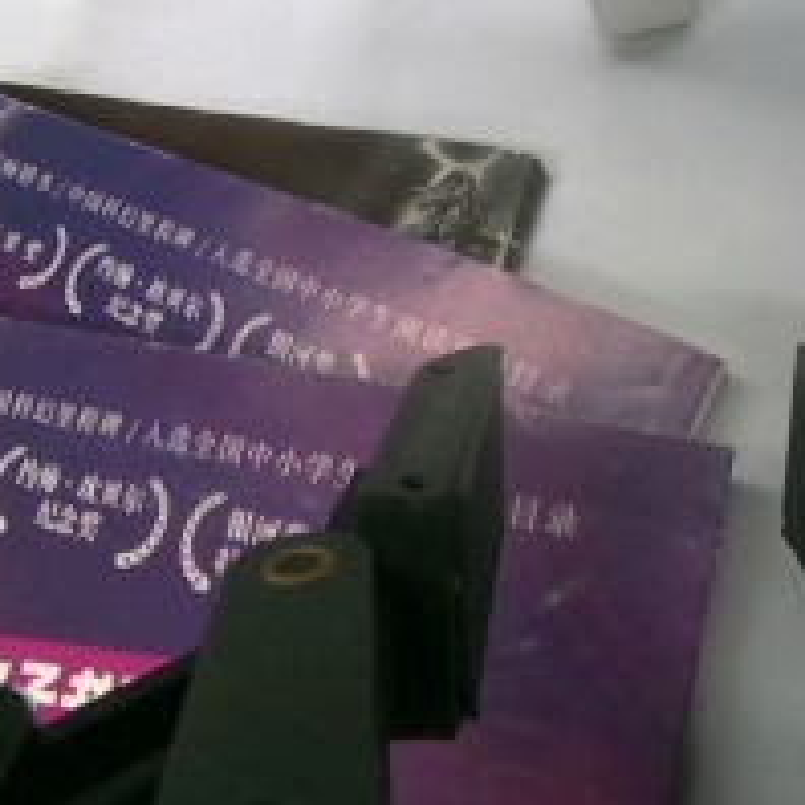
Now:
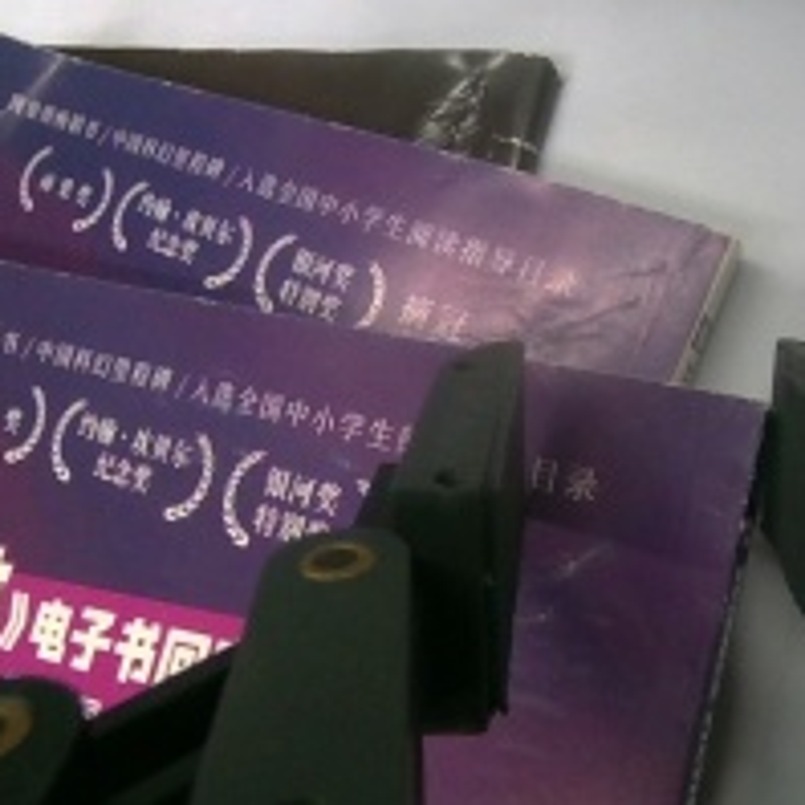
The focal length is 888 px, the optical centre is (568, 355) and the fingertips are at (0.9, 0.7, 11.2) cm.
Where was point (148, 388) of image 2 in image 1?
[95, 433]
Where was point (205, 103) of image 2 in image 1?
[174, 169]
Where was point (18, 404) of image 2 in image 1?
out of view
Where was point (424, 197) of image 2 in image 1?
[410, 290]
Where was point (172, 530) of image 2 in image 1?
[124, 577]
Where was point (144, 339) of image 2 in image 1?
[91, 383]
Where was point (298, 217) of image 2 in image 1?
[275, 298]
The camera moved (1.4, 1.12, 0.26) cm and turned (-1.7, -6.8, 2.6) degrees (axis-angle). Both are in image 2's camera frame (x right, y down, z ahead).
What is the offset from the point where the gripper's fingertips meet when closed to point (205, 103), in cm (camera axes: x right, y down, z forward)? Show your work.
Same point in image 1: (174, 169)
Lens distortion: small
Without the rotation = (174, 169) rotated by (1.7, 6.8, -2.6) degrees = (284, 165)
Shift in x = 284 − 205 = 79 px
Pixels from centre = 284 − 568 = -284 px
Depth = (focal length × move right − pixels from centre × move ahead) ÷ shift = (888 × 1.4 − (-284) × 0.26) ÷ 79 = (1243.2 − (-73.84)) ÷ 79 = 1317.04 ÷ 79 = 16.7 cm
Right of the camera = (x − centre x) × depth ÷ focal length = (205 − 568) × 16.7 ÷ 888 = -6.8 cm
Down from the camera = (y − centre y) × depth ÷ focal length = (103 − 355) × 16.7 ÷ 888 = -4.7 cm
Offset = (right, down, depth) − fingertips = (-6.8, -4.7, 16.7) − (0.9, 0.7, 11.2) = (-7.7, -5.4, 5.5) cm
Is that point where the fingertips would close? no
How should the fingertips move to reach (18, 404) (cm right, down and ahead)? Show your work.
Same point in image 1: out of view, so can't triangulate
Estimated depth ≈ 15.8 cm
Right of the camera = (x − centre x) × depth ÷ focal length = (18 − 568) × 15.8 ÷ 888 = -9.8 cm
Down from the camera = (y − centre y) × depth ÷ focal length = (404 − 355) × 15.8 ÷ 888 = 0.9 cm
Offset = (right, down, depth) − fingertips = (-9.8, 0.9, 15.8) − (0.9, 0.7, 11.2) = (-10.7, 0.2, 4.6) cm
Is that point where the fingertips would close? no
